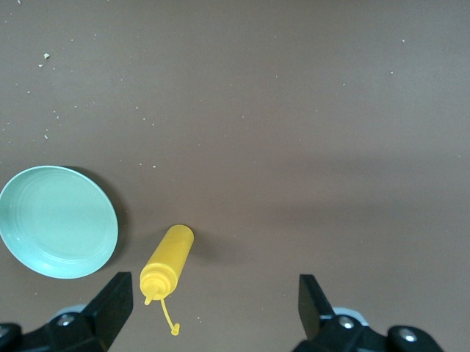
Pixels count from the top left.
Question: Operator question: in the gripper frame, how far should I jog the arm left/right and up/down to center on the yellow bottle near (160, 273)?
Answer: 8.3 centimeters to the left / 8.1 centimeters down

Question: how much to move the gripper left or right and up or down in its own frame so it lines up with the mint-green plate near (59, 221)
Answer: 28.9 centimeters to the left / 5.3 centimeters down

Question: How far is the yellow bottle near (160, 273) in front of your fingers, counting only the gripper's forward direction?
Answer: 18.0 centimeters

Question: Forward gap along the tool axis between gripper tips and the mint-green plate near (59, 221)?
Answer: 31.6 centimeters

